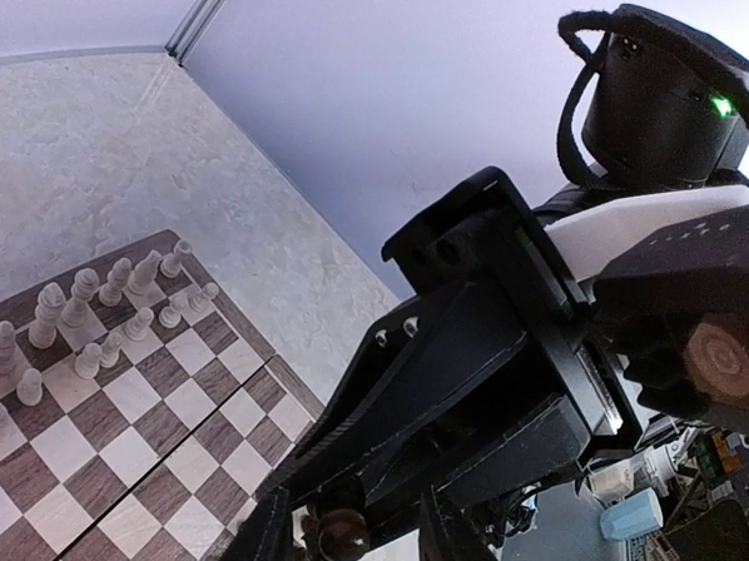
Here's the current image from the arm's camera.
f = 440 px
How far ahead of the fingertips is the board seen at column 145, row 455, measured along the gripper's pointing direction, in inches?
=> 4 inches.
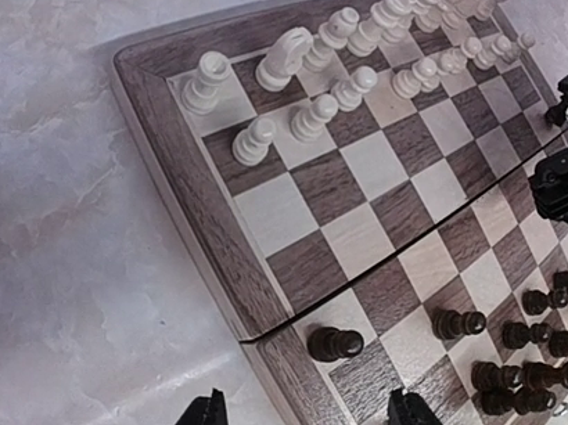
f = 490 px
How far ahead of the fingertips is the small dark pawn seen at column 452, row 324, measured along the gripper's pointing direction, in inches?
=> 4 inches.
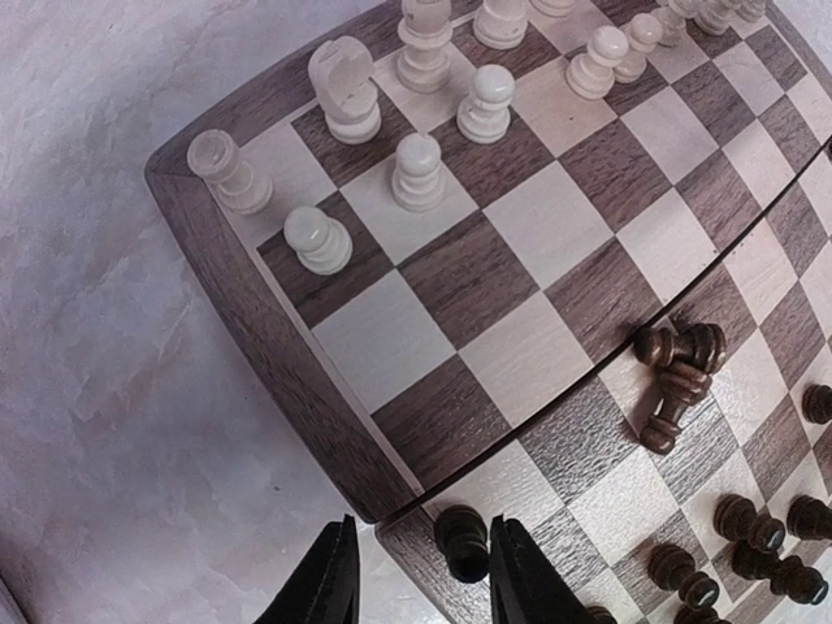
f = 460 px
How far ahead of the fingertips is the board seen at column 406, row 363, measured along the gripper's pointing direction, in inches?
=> 2 inches.
